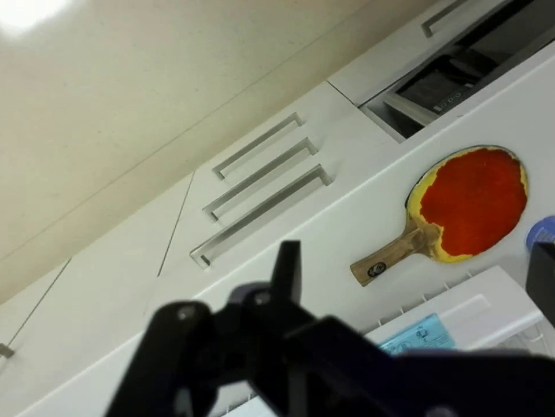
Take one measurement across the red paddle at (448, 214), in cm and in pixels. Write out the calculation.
Real size ≈ 25.4 cm
Edges: (353, 273), (523, 168)
Size in the image = √((523 − 353)² + (273 − 168)²) = 200 px
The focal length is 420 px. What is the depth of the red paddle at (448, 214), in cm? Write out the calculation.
Distance from the camera = focal length × real size / size in the image = 420 × 25.4 / 200 = 53.3 cm
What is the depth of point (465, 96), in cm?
65.0
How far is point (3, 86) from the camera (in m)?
1.214
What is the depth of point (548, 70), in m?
0.501
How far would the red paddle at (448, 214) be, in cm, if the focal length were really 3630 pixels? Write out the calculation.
Distance from the camera = focal length × real size / size in the image = 3630 × 25.4 / 200 = 461.0 cm
